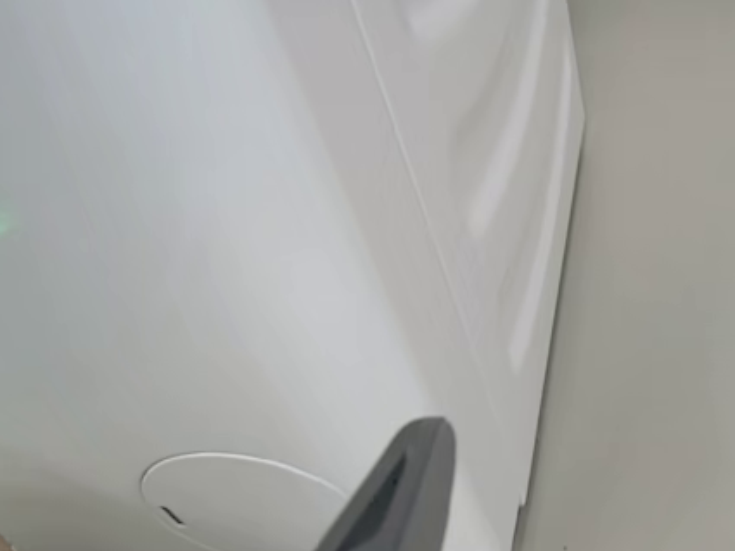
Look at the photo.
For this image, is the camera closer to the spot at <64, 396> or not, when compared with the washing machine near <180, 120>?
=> No
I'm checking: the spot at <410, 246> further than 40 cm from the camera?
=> No
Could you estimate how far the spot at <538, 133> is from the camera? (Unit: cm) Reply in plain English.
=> The z-distance from the camera to the spot at <538, 133> is 48.8 cm.
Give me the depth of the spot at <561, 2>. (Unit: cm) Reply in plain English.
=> The spot at <561, 2> appears at a camera distance of 57.3 cm.
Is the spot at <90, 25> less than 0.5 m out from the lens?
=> Yes
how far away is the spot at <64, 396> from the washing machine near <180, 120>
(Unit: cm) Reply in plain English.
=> A string stretched from the washing machine near <180, 120> to the spot at <64, 396> would measure 16.1 cm.
